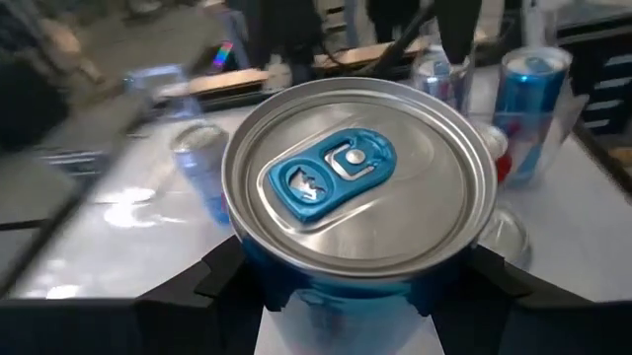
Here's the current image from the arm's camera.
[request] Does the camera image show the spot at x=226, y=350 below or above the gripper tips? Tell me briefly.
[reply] The spot at x=226, y=350 appears below the gripper tips in the camera image.
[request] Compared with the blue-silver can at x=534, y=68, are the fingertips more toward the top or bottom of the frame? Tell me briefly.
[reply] The fingertips are nearer the bottom of the frame than the blue-silver can at x=534, y=68.
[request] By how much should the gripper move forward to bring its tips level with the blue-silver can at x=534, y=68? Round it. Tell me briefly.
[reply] 8 in or so.
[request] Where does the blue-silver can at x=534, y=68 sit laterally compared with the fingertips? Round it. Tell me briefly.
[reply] For the blue-silver can at x=534, y=68: 7 in to the right.
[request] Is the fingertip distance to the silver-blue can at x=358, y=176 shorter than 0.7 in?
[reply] No.
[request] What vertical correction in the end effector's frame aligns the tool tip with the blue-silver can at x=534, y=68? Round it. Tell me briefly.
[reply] Go 2 in up.
